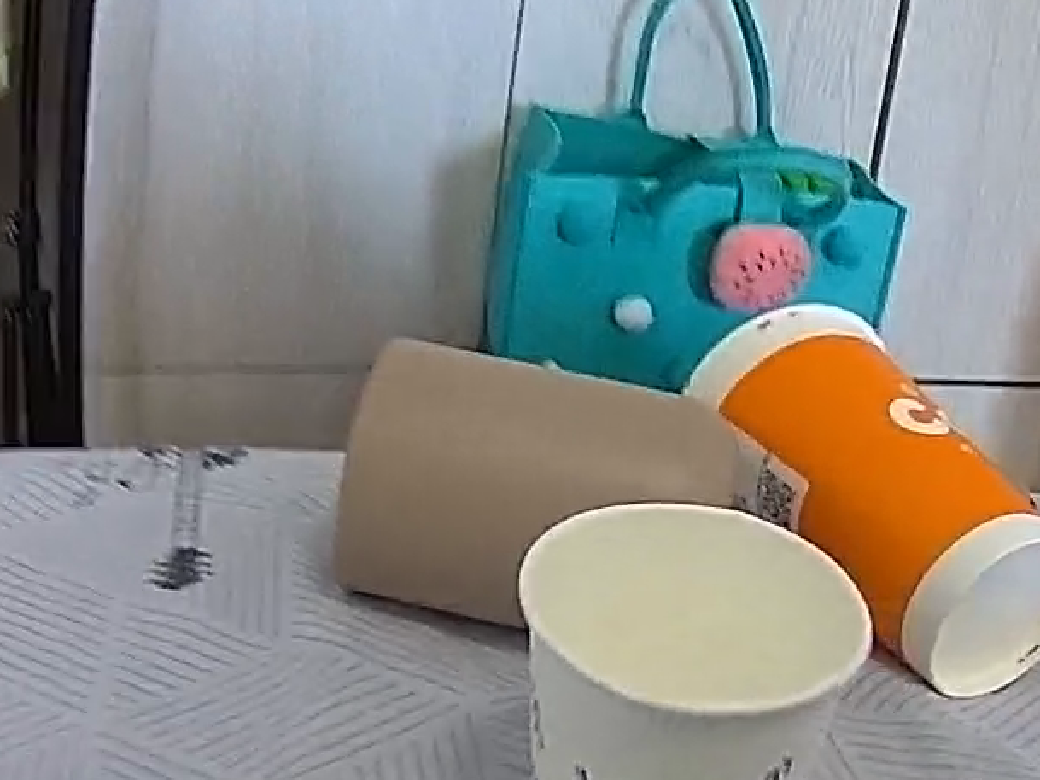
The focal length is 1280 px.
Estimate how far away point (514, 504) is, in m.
0.34
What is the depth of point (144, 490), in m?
0.40
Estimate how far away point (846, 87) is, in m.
1.10
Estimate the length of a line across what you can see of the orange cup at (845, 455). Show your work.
Actual size ≈ 15.0 cm
Opposite edges: (732, 333), (1035, 659)
Size in the image = √((1035 − 732)² + (659 − 333)²) = 445 px
